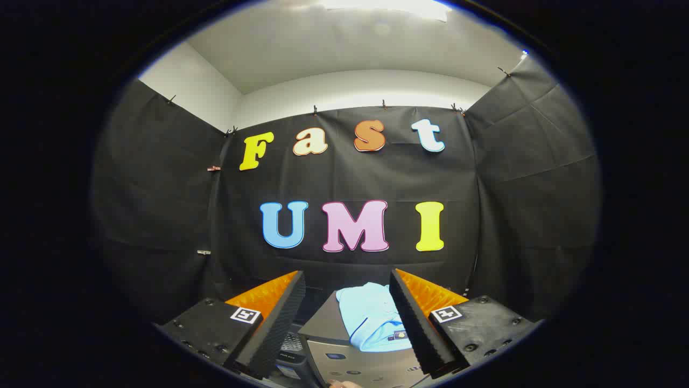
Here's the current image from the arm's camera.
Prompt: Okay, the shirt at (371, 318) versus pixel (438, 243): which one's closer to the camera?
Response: That would be the shirt at (371, 318).

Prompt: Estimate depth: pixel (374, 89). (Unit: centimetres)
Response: Somewhere near 125.5 cm.

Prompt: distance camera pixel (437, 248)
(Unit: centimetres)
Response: 82.6 cm, roughly.

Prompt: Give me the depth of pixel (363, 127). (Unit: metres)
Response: Looks like 1.059 m.

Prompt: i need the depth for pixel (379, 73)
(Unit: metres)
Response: I'd estimate 1.324 m.

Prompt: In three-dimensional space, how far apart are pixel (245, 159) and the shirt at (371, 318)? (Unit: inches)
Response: I'd say 53.6 in.

